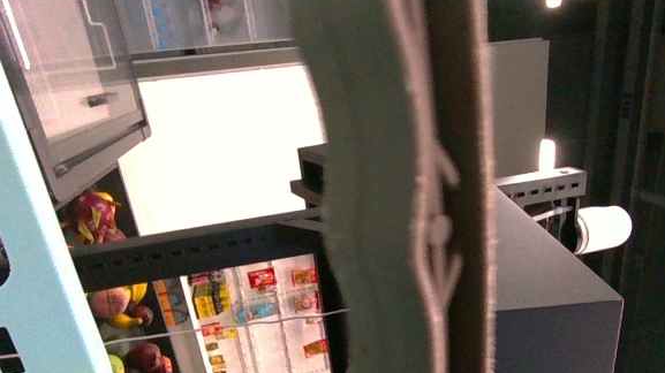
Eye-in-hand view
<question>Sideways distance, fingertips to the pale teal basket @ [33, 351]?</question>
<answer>left: 15.8 cm</answer>
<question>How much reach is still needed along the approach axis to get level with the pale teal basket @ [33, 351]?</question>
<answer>~7.7 cm</answer>
